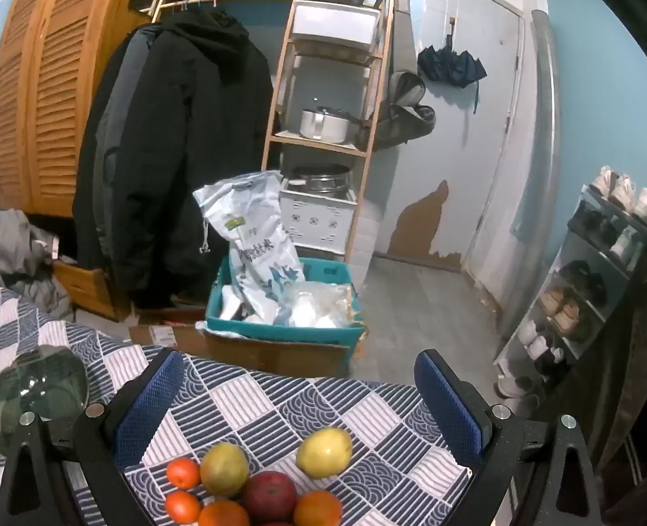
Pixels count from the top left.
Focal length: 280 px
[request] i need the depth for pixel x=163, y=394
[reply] 8.0 cm
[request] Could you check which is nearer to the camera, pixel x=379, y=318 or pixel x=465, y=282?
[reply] pixel x=379, y=318
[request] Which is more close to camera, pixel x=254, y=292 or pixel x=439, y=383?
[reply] pixel x=439, y=383
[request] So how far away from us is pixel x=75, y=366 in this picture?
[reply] 30.3 cm
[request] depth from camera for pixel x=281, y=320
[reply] 62.0 cm
